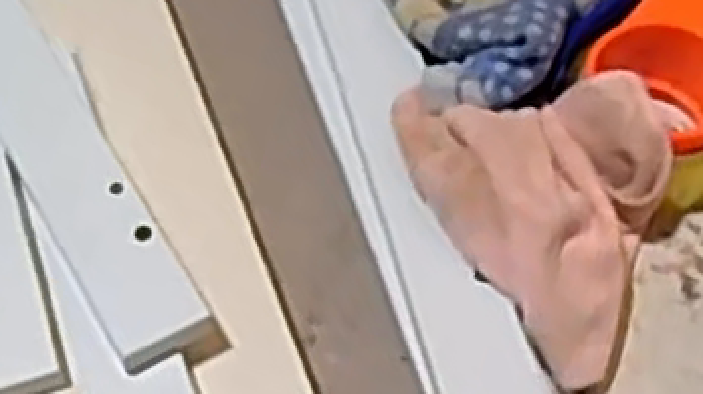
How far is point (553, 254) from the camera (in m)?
0.642
